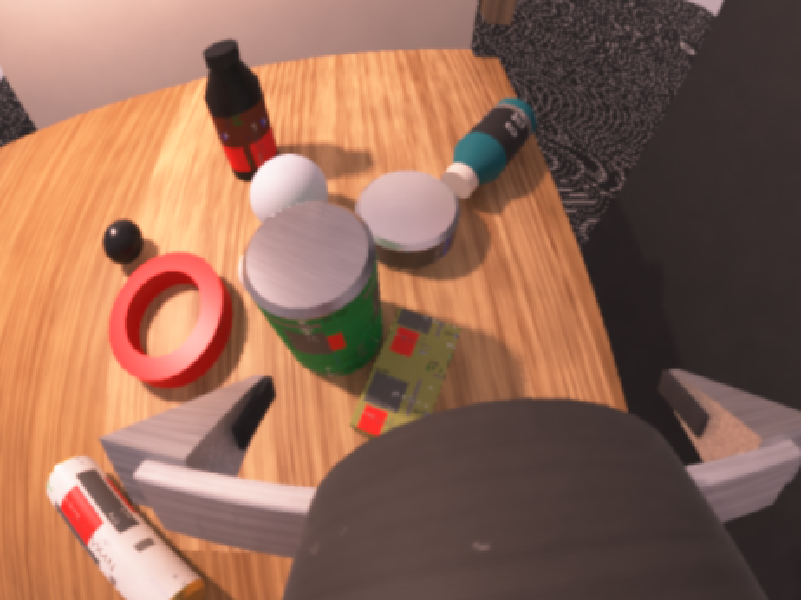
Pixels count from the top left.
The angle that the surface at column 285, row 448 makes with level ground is 0°.
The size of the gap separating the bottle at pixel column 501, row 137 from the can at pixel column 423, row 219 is 0.7 centimeters.
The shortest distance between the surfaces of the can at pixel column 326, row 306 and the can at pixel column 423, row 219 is 3.0 centimeters.
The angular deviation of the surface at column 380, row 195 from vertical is 90°.
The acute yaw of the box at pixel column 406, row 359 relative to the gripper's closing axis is 71°.
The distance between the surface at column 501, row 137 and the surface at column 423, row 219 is 11.6 centimeters.
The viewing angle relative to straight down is 27°.
